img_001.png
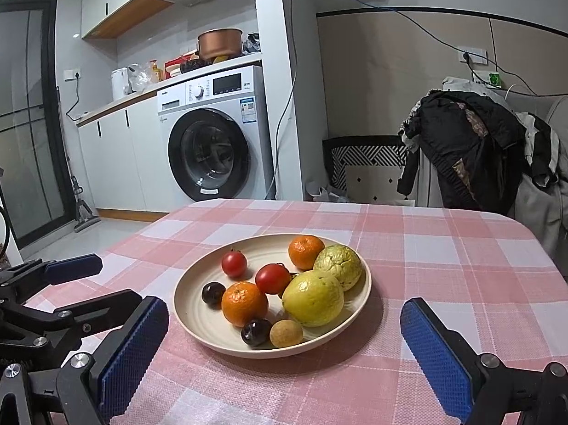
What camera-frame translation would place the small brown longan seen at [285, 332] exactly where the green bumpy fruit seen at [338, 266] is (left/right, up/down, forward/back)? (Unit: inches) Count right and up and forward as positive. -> (+1.9, +1.7, +1.9)
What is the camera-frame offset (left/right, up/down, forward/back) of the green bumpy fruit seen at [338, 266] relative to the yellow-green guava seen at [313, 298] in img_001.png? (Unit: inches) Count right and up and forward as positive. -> (+1.1, +0.7, +1.6)
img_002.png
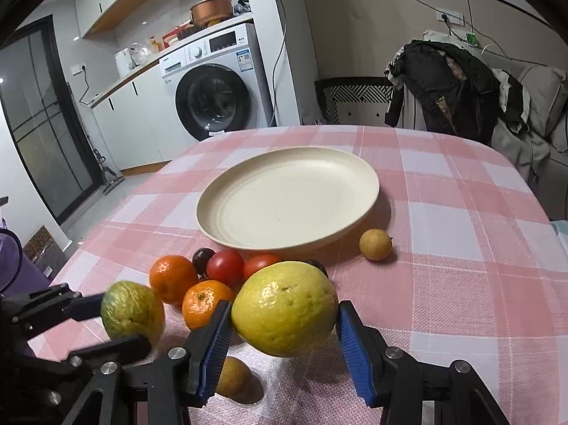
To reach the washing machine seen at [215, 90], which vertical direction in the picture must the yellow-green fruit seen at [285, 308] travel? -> up
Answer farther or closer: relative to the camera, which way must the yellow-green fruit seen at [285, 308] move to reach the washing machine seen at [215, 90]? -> farther
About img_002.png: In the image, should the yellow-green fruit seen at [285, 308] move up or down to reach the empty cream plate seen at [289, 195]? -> up
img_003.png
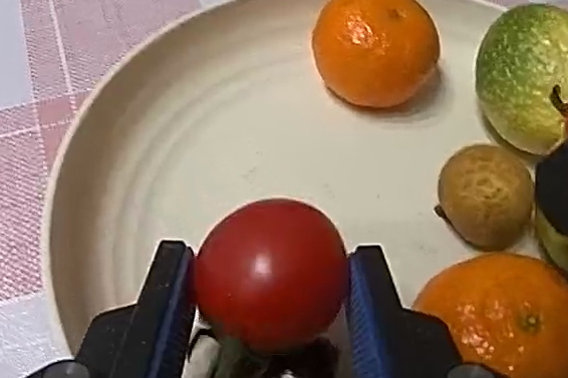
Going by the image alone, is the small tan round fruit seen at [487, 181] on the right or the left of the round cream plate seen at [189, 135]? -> right
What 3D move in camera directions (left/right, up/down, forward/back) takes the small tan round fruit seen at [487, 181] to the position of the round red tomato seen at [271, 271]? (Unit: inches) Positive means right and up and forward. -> (-2.3, -0.3, -2.0)
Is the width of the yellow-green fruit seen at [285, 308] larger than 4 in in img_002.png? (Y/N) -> N.
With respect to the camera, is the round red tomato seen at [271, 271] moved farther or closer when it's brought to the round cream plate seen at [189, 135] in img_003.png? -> farther
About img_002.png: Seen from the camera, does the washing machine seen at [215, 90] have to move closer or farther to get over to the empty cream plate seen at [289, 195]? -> closer
